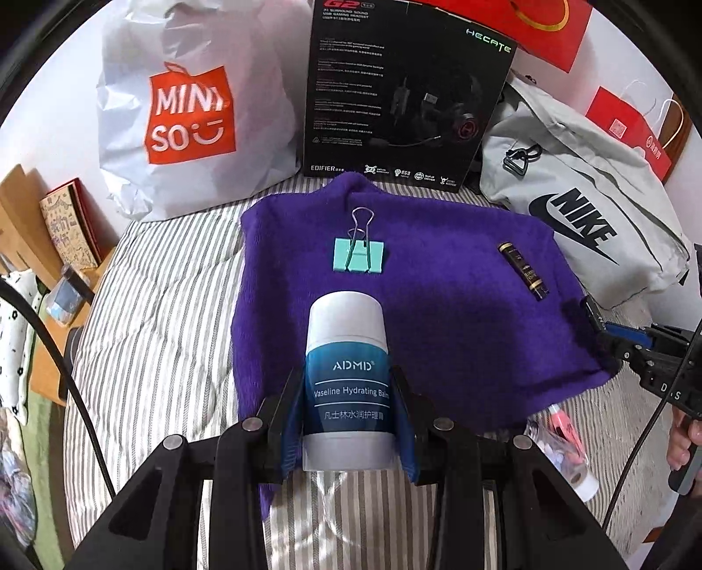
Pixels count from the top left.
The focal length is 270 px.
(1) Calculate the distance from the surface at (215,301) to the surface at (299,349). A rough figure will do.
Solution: about 0.09 m
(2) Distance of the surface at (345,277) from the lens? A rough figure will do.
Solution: about 0.23 m
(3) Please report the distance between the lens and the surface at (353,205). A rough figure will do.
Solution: about 0.24 m
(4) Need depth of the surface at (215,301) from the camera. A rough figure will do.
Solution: about 0.21 m
